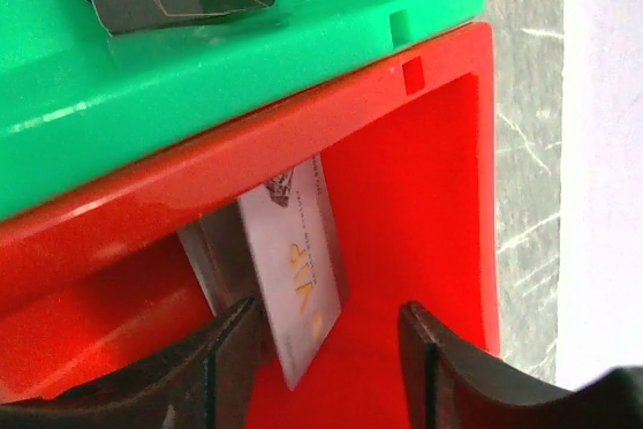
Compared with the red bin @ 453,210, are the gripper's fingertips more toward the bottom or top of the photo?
bottom
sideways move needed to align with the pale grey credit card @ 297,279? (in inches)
0.6 inches left
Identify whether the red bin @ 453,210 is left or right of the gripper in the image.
right
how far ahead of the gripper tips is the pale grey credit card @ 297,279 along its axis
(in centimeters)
approximately 2.1 centimeters
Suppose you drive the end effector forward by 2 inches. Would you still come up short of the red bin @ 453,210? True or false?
false
